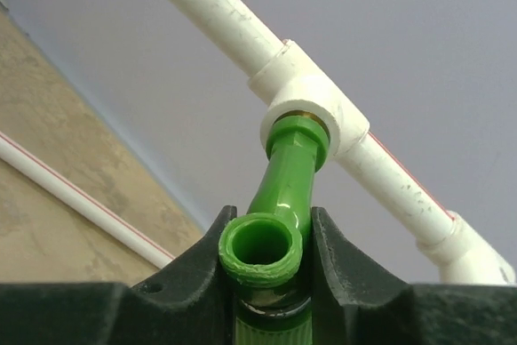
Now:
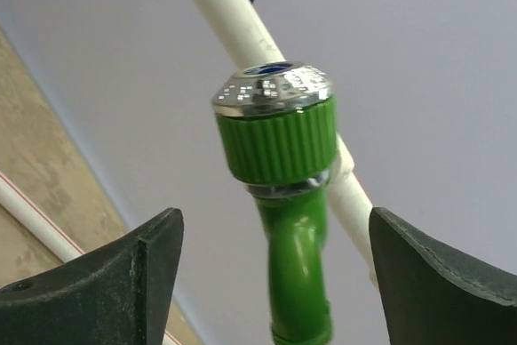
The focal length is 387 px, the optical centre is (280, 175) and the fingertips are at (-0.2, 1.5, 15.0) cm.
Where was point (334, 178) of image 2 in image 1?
[346, 146]
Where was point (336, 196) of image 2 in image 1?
[353, 163]
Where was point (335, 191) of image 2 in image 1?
[350, 159]
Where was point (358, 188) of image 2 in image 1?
[380, 152]
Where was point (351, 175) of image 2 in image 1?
[367, 137]
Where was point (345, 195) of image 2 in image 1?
[365, 161]
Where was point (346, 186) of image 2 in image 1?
[364, 151]
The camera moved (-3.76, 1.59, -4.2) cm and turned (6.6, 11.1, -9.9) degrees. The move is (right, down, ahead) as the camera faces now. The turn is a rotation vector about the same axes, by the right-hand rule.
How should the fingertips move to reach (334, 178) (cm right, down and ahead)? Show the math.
In image 1: (346, 146)
Lens distortion: small
With the camera's turn undone = (346, 146) rotated by (-6.6, -11.1, 9.9) degrees = (271, 196)
Disparity in x = 271 - 334 = -63 px
Pixels from centre = 271 - 280 = -9 px
Depth = (focal length * move right - pixels from centre * move ahead) / disparity = (387 * (-3.76) - (-9) * (-4.2)) / (-63) = (-1455.12 - 37.8) / (-63) = -1492.92 / (-63) = 23.7 cm
Right of the camera = (x - centre x) * depth / focal length = (334 - 280) * 23.7 / 387 = 3.3 cm
Down from the camera = (y - centre y) * depth / focal length = (178 - 175) * 23.7 / 387 = 0.2 cm
From the fingertips = (right, down, depth) - fingertips = (3.3, 0.2, 23.7) - (-0.2, 1.5, 15.0) = (3.5, -1.3, 8.7) cm
Between the fingers? no
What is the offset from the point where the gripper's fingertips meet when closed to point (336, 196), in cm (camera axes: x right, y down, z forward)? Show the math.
In image 1: (353, 163)
Lens distortion: small
With the camera's turn undone = (353, 163) rotated by (-6.6, -11.1, 9.9) degrees = (275, 214)
Disparity in x = 275 - 336 = -61 px
Pixels from centre = 275 - 280 = -5 px
Depth = (focal length * move right - pixels from centre * move ahead) / disparity = (387 * (-3.76) - (-5) * (-4.2)) / (-61) = (-1455.12 - 21) / (-61) = -1476.12 / (-61) = 24.2 cm
Right of the camera = (x - centre x) * depth / focal length = (336 - 280) * 24.2 / 387 = 3.5 cm
Down from the camera = (y - centre y) * depth / focal length = (196 - 175) * 24.2 / 387 = 1.3 cm
From the fingertips = (right, down, depth) - fingertips = (3.5, 1.3, 24.2) - (-0.2, 1.5, 15.0) = (3.7, -0.2, 9.2) cm
Between the fingers? no
